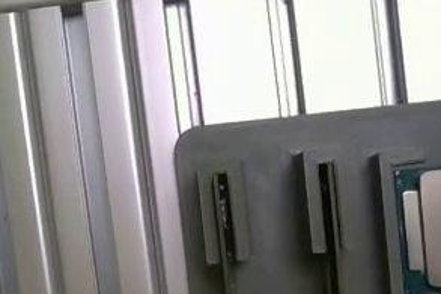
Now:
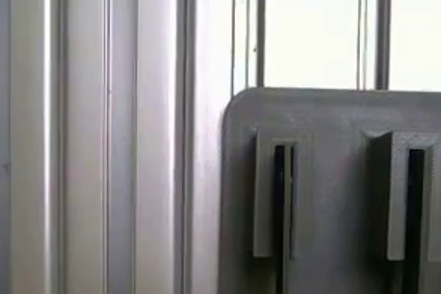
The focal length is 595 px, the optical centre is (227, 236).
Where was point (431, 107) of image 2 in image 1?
[340, 123]
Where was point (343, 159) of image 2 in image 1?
[275, 175]
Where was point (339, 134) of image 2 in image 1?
[267, 155]
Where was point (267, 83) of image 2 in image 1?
[206, 121]
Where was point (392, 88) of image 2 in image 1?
[306, 110]
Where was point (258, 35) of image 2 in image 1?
[193, 83]
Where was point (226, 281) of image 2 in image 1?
[194, 286]
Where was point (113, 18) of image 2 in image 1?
[75, 86]
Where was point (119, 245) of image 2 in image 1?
[105, 268]
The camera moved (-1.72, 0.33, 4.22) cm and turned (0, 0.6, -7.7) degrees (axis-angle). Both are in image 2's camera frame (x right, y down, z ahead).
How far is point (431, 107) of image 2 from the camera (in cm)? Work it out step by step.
In image 1: (340, 123)
Lens distortion: small
Without the rotation = (340, 123) rotated by (0, -0.6, 7.7) degrees = (348, 139)
Shift in x = 348 − 431 = -83 px
Pixels from centre = 348 − 227 = 121 px
Depth = (focal length × move right − pixels from centre × move ahead) ÷ shift = (595 × (-1.72) − 121 × 4.22) ÷ (-83) = (-1023.4 − 510.62) ÷ (-83) = -1534.02 ÷ (-83) = 18.5 cm
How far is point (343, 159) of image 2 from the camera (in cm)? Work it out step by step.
In image 1: (275, 175)
Lens distortion: small
Without the rotation = (275, 175) rotated by (0, -0.6, 7.7) degrees = (276, 182)
Shift in x = 276 − 343 = -67 px
Pixels from centre = 276 − 227 = 49 px
Depth = (focal length × move right − pixels from centre × move ahead) ÷ shift = (595 × (-1.72) − 49 × 4.22) ÷ (-67) = (-1023.4 − 206.78) ÷ (-67) = -1230.18 ÷ (-67) = 18.4 cm
